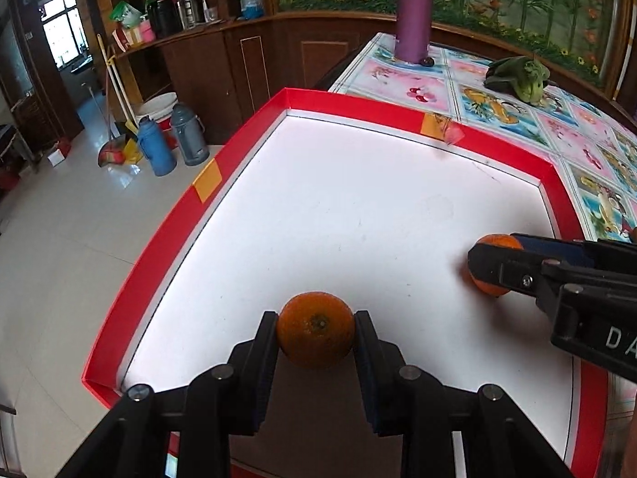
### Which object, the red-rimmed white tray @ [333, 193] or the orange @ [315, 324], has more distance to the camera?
red-rimmed white tray

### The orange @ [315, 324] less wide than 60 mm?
yes

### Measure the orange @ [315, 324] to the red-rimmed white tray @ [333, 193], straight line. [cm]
10.0

